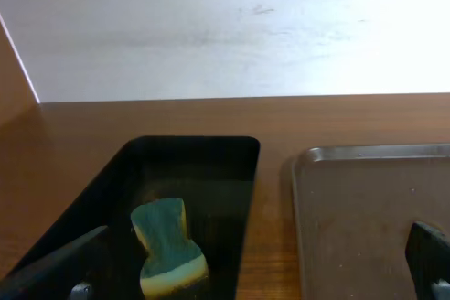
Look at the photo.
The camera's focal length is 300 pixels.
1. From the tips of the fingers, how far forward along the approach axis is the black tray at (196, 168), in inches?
Looking down the gripper's axis, the fingertips are behind the black tray at (196, 168) by 11.1 inches.
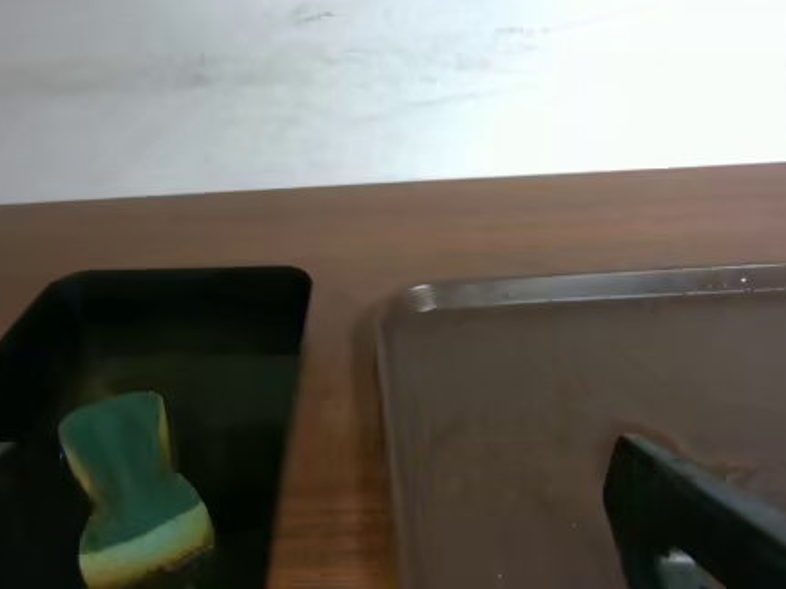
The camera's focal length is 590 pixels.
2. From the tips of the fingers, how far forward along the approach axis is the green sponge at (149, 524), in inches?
Looking down the gripper's axis, the fingertips are behind the green sponge at (149, 524) by 4.1 inches.
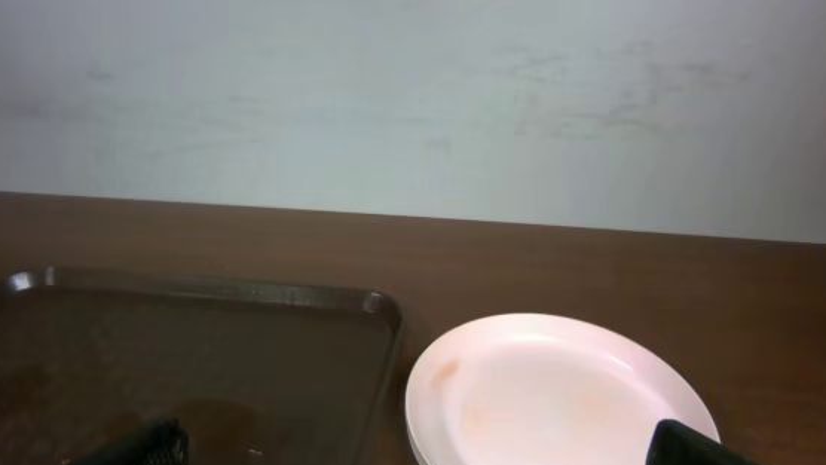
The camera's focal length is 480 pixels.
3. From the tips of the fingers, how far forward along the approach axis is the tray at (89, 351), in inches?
Looking down the gripper's axis, the fingertips are behind the tray at (89, 351) by 10.0 inches.
